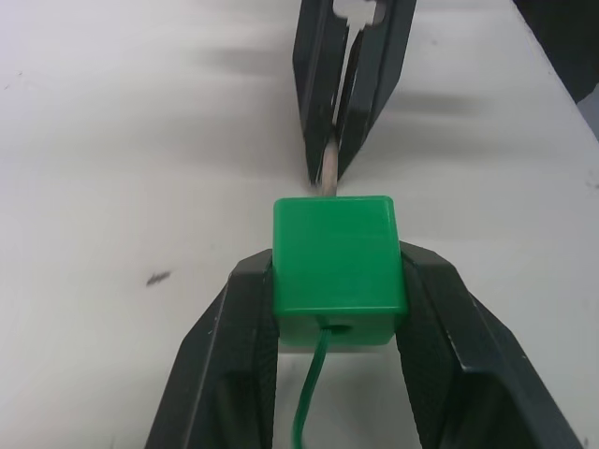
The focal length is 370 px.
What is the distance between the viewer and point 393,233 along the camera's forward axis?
0.275ft

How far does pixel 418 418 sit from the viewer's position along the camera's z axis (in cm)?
7.1

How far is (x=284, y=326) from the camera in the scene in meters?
0.08

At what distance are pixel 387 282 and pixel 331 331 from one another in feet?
0.06

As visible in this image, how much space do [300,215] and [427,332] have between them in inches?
1.47

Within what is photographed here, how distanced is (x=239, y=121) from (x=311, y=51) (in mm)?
39

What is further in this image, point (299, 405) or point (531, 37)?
point (531, 37)

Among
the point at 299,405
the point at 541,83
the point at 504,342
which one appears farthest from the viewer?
the point at 541,83

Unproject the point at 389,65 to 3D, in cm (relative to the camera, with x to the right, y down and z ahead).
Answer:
(2.7, -4.9, 11.2)

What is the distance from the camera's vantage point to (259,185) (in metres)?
0.12

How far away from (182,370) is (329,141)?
0.264ft

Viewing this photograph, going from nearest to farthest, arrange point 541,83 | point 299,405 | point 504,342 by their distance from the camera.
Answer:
1. point 504,342
2. point 299,405
3. point 541,83

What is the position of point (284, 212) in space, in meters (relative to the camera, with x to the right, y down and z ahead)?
(-0.004, -0.003, 0.088)

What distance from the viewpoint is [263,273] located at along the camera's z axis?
0.08 m

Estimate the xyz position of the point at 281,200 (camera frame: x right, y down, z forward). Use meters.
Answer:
(-0.005, -0.006, 0.090)

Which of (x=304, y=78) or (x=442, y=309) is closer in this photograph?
(x=442, y=309)

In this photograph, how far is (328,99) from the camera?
112 millimetres

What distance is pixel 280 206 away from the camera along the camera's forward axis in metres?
0.09

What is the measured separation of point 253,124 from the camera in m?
0.14

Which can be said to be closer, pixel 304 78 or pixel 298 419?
pixel 298 419

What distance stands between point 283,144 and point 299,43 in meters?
0.03

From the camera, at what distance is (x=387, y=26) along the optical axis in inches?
4.38

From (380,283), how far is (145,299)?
6.7 centimetres
